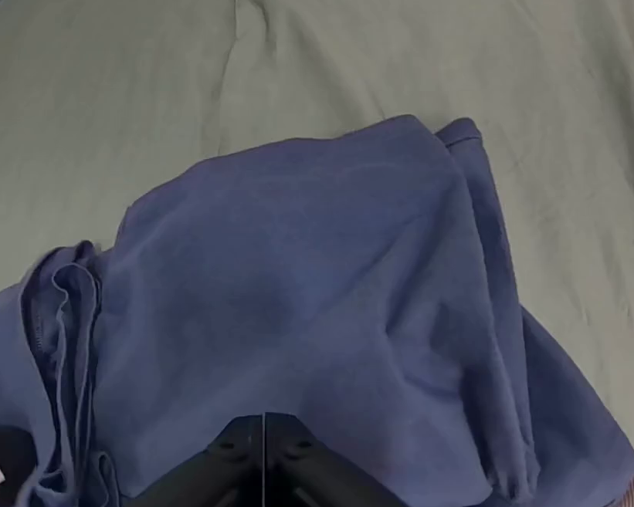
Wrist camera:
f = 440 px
What depth does the camera see the point at column 157, row 31 at? 36.0 centimeters
From the camera's point of view, is the point at column 225, row 81 more than 70 centimeters away? Reply YES or NO. NO
What depth does the camera see the point at column 256, row 464 at? 8.5 centimeters
Report the depth value at the point at column 277, row 34. 29.5 centimeters
Depth of the point at column 554, row 233 from the viewer? 18.1 centimeters
What distance separates the point at column 166, row 387 from the camera? 15.9 centimeters
For this image, determine the depth of the point at column 133, row 87. 31.9 centimeters
